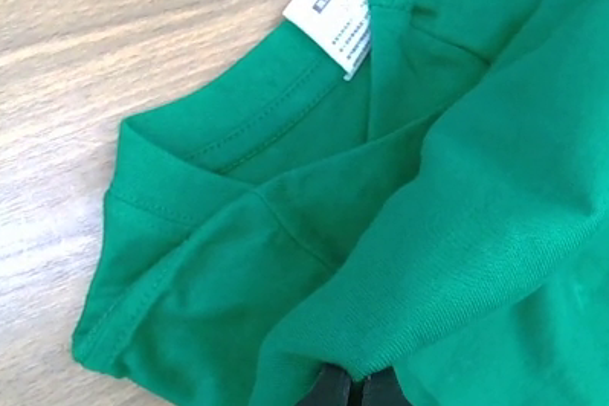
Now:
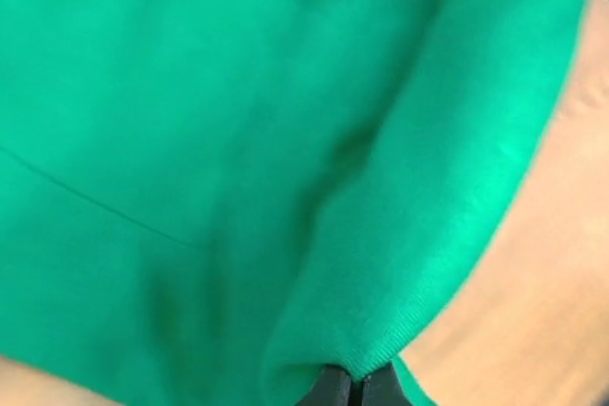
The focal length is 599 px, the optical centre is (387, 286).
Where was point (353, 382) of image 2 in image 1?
on the gripper
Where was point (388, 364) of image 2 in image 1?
on the gripper
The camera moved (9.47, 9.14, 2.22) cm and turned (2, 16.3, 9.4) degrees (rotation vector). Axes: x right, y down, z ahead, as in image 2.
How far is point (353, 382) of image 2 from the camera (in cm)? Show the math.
Match in image 1: it moves with the camera, so can't triangulate
Depth ≈ 12.0 cm
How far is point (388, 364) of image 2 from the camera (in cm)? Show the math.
Match in image 1: it moves with the camera, so can't triangulate
Depth ≈ 12.9 cm
